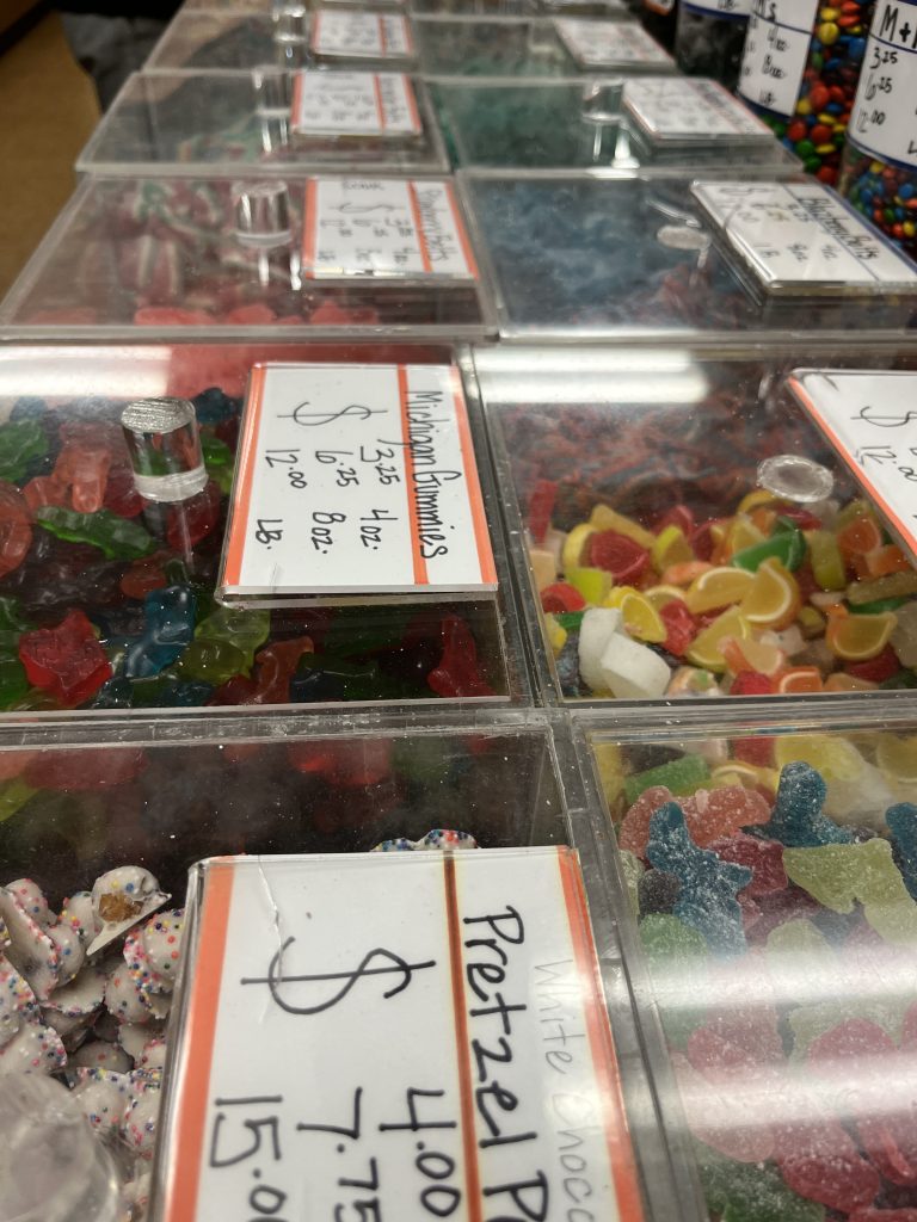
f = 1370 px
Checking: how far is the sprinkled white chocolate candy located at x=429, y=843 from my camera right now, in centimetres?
Approximately 40.8 cm.
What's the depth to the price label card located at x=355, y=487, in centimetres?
Close to 47.4 cm.
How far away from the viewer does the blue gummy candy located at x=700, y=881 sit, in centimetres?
Roughly 38.6 cm from the viewpoint.
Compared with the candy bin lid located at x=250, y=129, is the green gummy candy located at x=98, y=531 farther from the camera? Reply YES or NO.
NO
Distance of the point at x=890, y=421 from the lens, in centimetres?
53.0 cm or so.
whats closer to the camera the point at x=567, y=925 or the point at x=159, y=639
That would be the point at x=567, y=925.
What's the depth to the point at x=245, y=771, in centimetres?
Looks like 41.4 cm.
